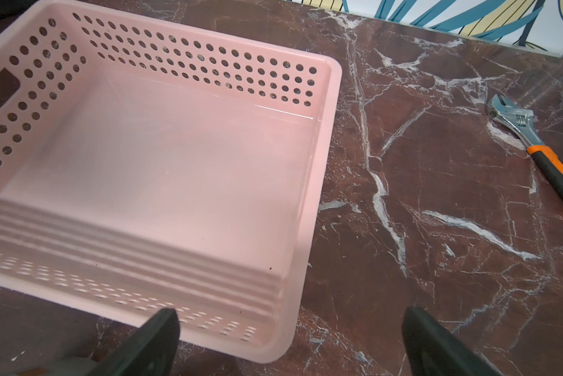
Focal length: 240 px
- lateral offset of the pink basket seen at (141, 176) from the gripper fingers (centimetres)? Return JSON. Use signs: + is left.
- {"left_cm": 17.2}
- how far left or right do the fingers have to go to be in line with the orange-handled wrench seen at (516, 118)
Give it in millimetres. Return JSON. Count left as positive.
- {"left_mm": -312}
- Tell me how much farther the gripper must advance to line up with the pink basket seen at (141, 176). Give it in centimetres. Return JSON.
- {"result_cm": 18.3}
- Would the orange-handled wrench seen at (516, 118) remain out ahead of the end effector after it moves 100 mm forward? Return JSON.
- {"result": true}
